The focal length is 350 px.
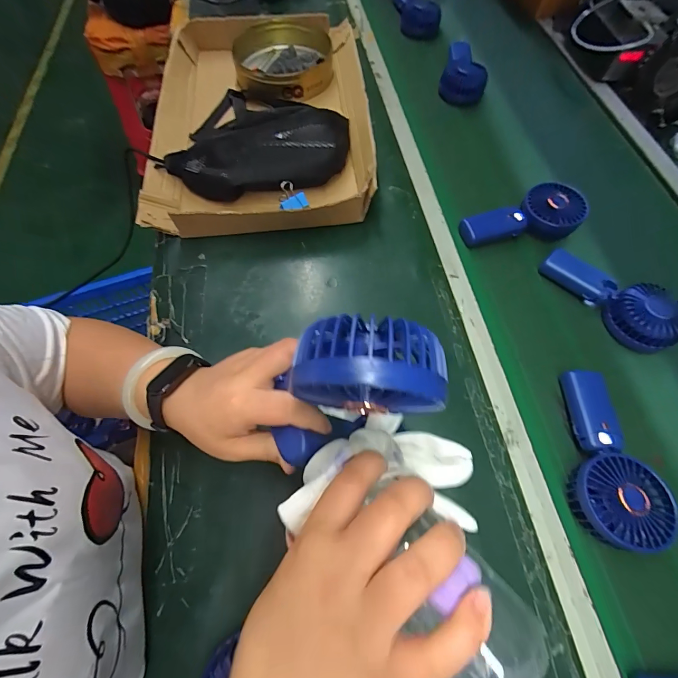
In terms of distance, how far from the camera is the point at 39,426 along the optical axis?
0.235 m

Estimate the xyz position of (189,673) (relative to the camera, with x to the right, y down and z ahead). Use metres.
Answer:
(-0.133, 0.296, 0.319)

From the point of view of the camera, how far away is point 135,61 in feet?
3.233

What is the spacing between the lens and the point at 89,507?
9.44 inches

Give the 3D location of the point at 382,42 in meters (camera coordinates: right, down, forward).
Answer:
(0.101, -0.700, 0.817)

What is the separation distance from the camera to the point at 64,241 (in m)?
1.433

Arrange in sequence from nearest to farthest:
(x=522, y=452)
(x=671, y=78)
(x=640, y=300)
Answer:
(x=522, y=452), (x=640, y=300), (x=671, y=78)

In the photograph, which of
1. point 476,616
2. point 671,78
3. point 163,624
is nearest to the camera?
point 476,616

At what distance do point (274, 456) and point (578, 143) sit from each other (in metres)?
0.923

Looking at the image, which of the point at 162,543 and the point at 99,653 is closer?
the point at 99,653

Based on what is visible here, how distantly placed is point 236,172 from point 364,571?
509mm

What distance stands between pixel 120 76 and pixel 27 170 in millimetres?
685

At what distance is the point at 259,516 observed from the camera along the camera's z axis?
368 mm

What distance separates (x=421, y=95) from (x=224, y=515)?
1.021 m

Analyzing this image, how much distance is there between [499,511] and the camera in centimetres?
37.7

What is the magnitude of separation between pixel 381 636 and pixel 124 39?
1.378 m

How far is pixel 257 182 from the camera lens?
0.509 metres

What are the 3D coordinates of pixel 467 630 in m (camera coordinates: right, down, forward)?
(0.053, 0.121, 0.150)

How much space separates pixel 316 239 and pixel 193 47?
50.1 cm

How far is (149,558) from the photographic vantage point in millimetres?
349

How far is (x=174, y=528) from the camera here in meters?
0.361

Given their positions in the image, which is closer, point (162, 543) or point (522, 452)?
point (162, 543)
